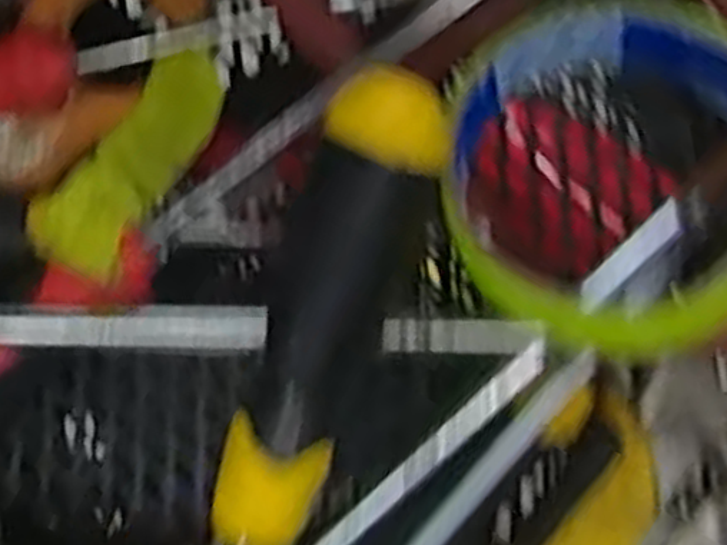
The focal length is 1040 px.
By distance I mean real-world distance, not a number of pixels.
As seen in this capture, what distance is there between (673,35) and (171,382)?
169mm

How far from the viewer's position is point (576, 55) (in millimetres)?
266

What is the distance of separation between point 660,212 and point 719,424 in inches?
2.73

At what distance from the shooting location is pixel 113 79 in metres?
0.302

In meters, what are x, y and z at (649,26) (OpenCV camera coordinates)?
(0.071, -0.061, 0.255)

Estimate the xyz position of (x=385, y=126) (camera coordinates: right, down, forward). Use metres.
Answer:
(0.005, -0.032, 0.227)

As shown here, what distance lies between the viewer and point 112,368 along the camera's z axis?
1.004 ft

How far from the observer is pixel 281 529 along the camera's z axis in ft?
0.806

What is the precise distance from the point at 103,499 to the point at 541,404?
0.132 m

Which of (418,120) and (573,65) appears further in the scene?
(573,65)

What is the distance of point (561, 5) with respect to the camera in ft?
0.838

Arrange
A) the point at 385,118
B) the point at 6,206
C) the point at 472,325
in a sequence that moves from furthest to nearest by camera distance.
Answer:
the point at 6,206
the point at 472,325
the point at 385,118

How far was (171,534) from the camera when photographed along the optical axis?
307 mm

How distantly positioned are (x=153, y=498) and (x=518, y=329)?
0.123 meters

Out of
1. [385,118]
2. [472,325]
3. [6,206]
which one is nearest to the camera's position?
[385,118]

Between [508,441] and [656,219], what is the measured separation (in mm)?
68

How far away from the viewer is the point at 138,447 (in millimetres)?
308

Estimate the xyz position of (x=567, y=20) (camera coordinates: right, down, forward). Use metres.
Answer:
(0.051, -0.063, 0.258)

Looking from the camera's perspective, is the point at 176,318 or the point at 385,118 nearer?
the point at 385,118

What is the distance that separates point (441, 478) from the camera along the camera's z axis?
10.99 inches

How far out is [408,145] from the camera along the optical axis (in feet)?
0.743

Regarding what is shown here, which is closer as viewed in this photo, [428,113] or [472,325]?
[428,113]

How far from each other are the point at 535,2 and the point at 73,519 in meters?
0.196
